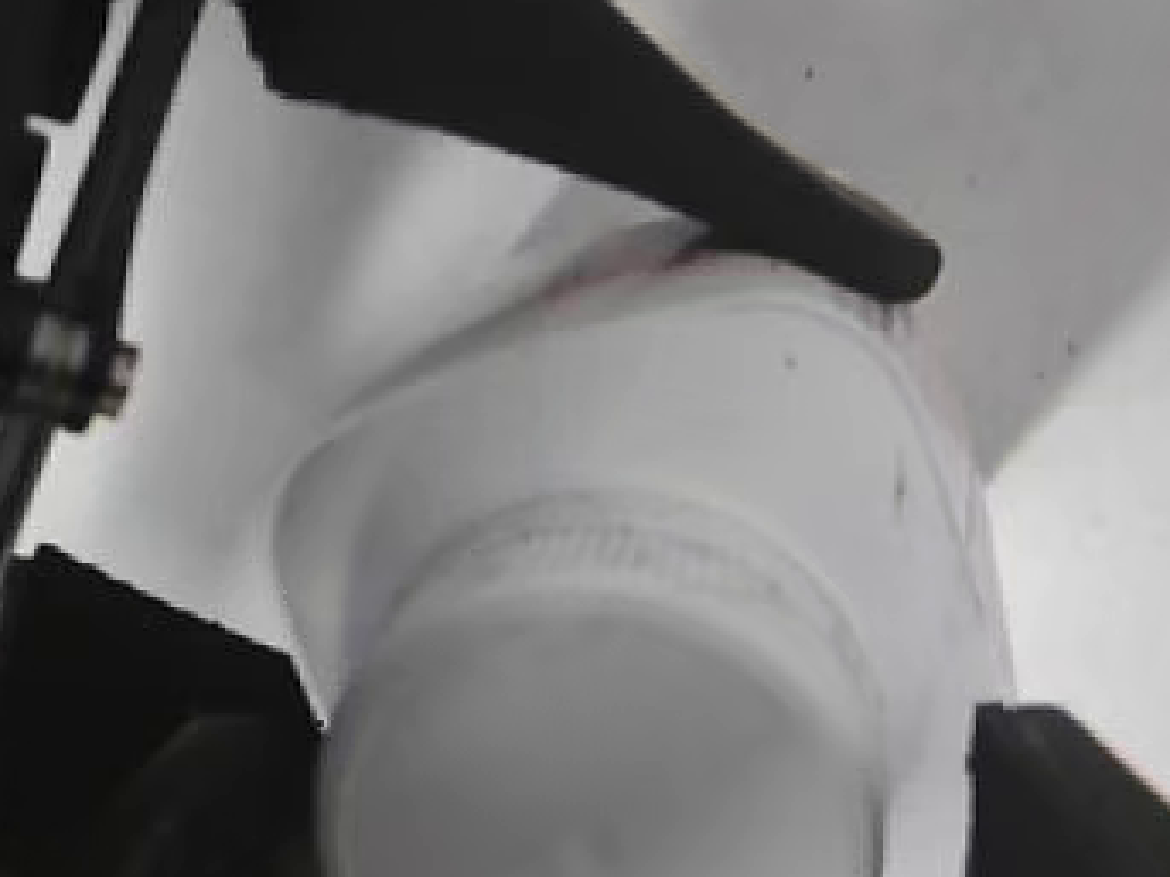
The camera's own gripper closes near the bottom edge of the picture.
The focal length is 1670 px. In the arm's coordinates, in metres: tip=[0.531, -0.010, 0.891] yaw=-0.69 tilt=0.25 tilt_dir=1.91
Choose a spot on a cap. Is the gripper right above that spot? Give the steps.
Cap: pixel (605, 875)
Going straight down, the gripper lands at: (626, 839)
Offset right in the picture: about 0.000 m
Offset up in the picture: about 0.001 m
Picture right, in the arm's axes = (cos(yaw), sin(yaw)) = (cos(-0.69), sin(-0.69)) = (0.771, -0.637)
Picture up, in the arm's axes = (-sin(yaw), cos(yaw)) = (0.637, 0.771)
Move = offset right * picture right + offset up * picture up = 0.000 * (0.771, -0.637) + 0.001 * (0.637, 0.771) = (0.001, 0.001) m
Goal = tip + move = (0.531, -0.010) + (0.001, 0.001) = (0.532, -0.009) m
Length of the move = sqrt(0.001^2 + 0.001^2) = 0.001 m
Lined up (within 0.02 m)? 0.001 < 0.02, so yes
